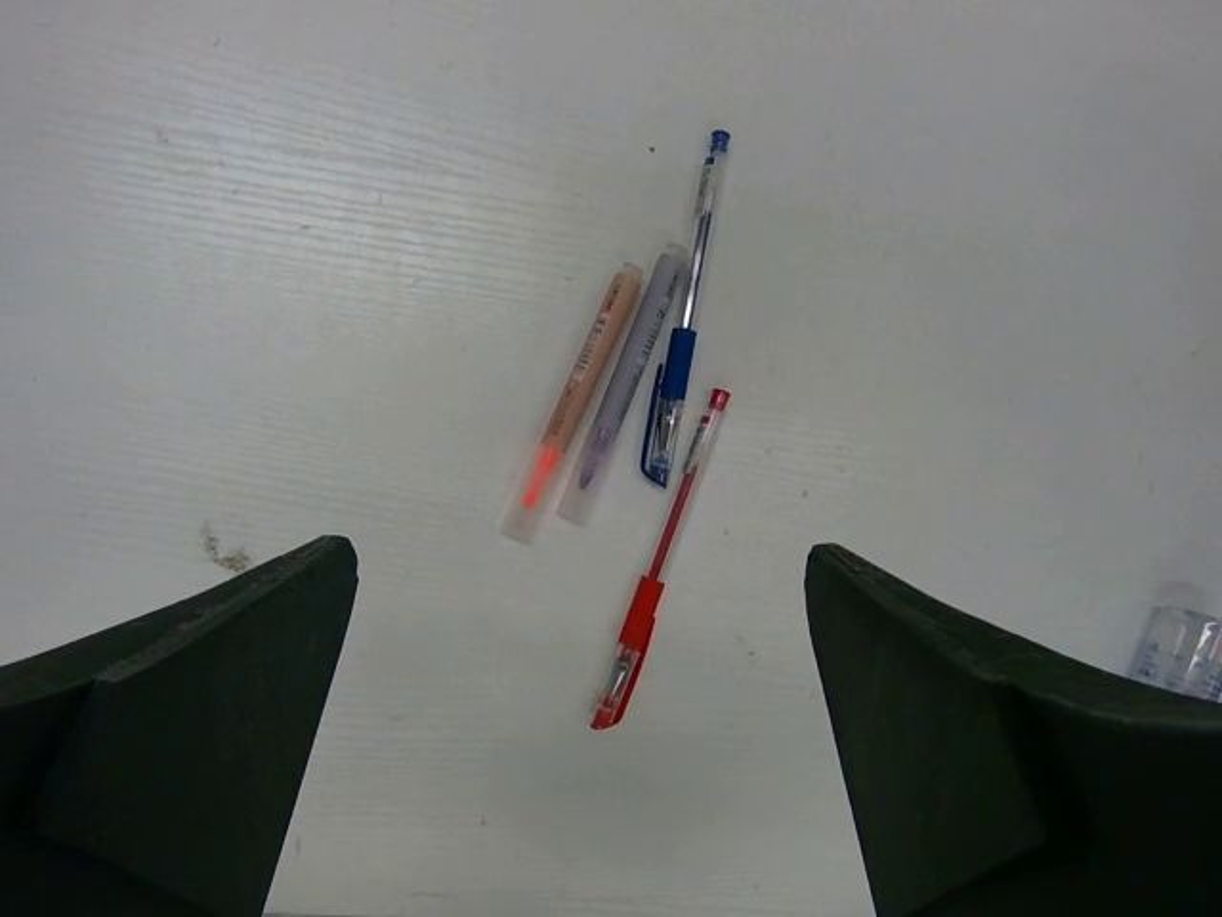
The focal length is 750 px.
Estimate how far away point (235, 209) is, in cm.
27.5
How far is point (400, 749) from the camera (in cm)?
29.4
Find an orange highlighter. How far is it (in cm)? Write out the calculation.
Position in the image: (613, 316)
Edges: (514, 537), (635, 267)
Apparent size = √((635 − 514)² + (537 − 267)²) = 296 px
Real size ≈ 11.9 cm
Depth = focal length × real size ÷ apparent size = 750 × 11.9 ÷ 296 = 30.2 cm
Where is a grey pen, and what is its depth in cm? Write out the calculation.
Position in the image: (669, 281)
Edges: (571, 521), (681, 248)
Apparent size = √((681 − 571)² + (521 − 248)²) = 294 px
Real size ≈ 11.9 cm
Depth = focal length × real size ÷ apparent size = 750 × 11.9 ÷ 294 = 30.4 cm
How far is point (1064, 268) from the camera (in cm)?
34.3
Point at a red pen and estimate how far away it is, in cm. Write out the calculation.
Position in the image: (638, 625)
Edges: (605, 728), (718, 389)
Apparent size = √((718 − 605)² + (728 − 389)²) = 357 px
Real size ≈ 14.7 cm
Depth = focal length × real size ÷ apparent size = 750 × 14.7 ÷ 357 = 30.9 cm
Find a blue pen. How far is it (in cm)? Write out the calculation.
Position in the image: (663, 421)
Edges: (653, 480), (718, 131)
Apparent size = √((718 − 653)² + (480 − 131)²) = 355 px
Real size ≈ 14.5 cm
Depth = focal length × real size ÷ apparent size = 750 × 14.5 ÷ 355 = 30.6 cm
